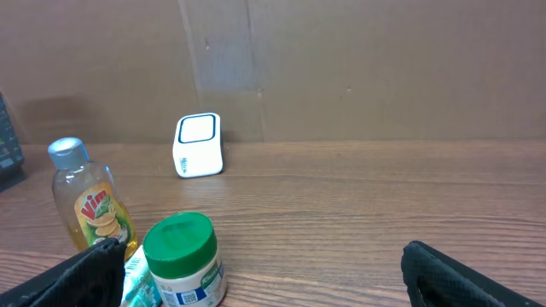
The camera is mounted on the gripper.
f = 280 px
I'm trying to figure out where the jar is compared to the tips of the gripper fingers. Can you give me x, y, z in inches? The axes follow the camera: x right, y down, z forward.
(-3.0, 2.3, 5.6)
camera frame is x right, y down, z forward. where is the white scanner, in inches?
(-5.3, -0.5, 20.4)
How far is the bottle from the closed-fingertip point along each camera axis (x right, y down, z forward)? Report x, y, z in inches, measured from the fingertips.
(-7.8, 0.7, 8.2)
